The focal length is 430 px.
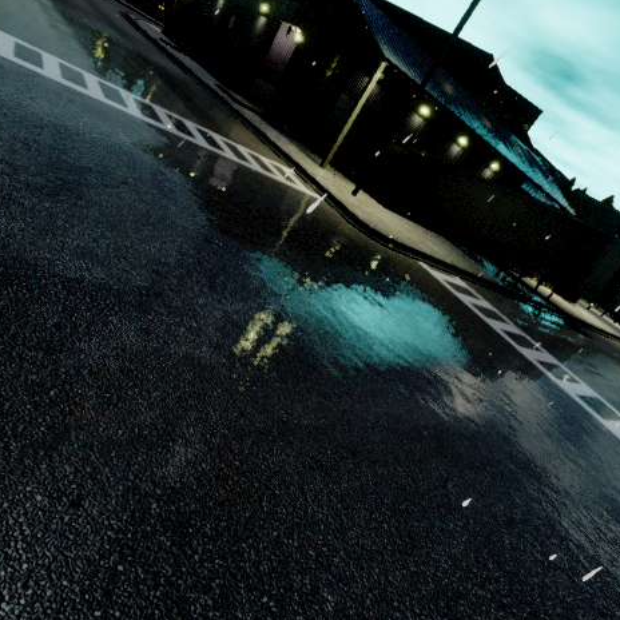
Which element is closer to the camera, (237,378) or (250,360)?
(237,378)

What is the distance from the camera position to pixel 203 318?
5078 mm

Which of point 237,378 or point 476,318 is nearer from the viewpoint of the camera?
point 237,378

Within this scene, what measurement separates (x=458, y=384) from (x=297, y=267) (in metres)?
3.69

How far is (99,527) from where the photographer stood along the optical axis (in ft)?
8.35

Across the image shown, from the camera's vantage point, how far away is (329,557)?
3321mm

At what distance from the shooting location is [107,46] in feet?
61.6

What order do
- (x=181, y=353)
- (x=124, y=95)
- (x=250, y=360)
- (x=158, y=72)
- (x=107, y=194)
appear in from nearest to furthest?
(x=181, y=353), (x=250, y=360), (x=107, y=194), (x=124, y=95), (x=158, y=72)

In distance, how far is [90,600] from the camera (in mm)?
2220

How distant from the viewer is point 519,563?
4.61 metres

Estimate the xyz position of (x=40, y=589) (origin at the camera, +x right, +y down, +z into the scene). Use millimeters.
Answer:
(-1414, 1467, 2134)

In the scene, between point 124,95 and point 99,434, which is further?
point 124,95

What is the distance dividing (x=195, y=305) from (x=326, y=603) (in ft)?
11.3

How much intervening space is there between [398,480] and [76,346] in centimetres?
349

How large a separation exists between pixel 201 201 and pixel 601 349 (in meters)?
23.7

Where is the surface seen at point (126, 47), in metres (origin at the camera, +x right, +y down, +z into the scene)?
(-9.66, -13.71, 21.87)

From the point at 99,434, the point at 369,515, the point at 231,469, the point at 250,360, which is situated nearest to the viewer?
the point at 99,434

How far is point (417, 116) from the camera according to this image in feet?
97.3

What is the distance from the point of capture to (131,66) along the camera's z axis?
58.3 feet

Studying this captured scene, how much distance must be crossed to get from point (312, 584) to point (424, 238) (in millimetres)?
18663

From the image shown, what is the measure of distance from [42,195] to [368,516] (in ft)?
17.7

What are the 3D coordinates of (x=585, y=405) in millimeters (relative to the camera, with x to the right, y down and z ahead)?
(7220, 2526, 11775)

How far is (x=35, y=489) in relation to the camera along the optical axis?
250cm
